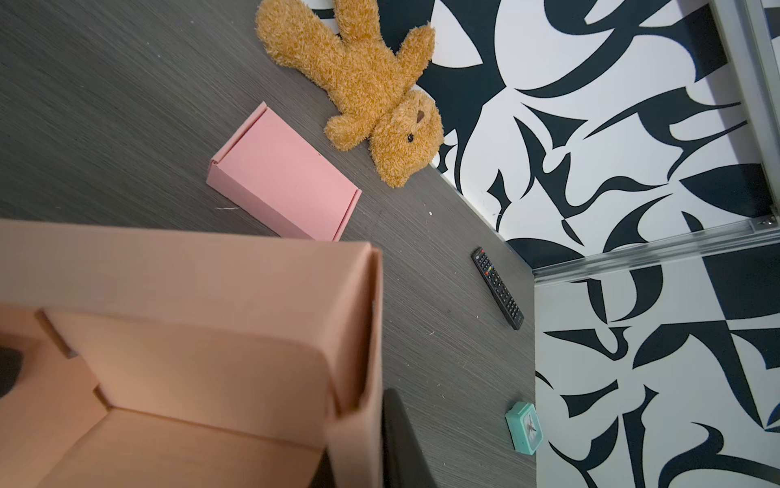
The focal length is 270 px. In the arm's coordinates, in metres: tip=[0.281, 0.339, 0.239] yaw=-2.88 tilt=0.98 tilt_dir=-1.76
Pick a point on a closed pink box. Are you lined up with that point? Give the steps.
Closed pink box: at (283, 185)
Spot straight below the gripper: (243, 378)
Offset right in the picture ≈ 0.005 m
Offset up in the picture ≈ 0.188 m
Picture right, in the arm's axes = (cos(yaw), sin(yaw)) = (cos(-2.88), sin(-2.88)) = (-0.966, -0.259)
Picture up, in the arm's axes = (-sin(yaw), cos(yaw)) = (0.259, -0.966)
Move = offset right * picture right + offset up * picture up = 0.005 * (-0.966, -0.259) + 0.188 * (0.259, -0.966) = (0.044, -0.183) m
New position = tip + move = (0.281, 0.339) + (0.044, -0.183) = (0.325, 0.156) m
Distance to move = sqrt(0.044^2 + (-0.183)^2) = 0.188 m
Lined up (within 0.02 m)? 0.188 >= 0.02, so no
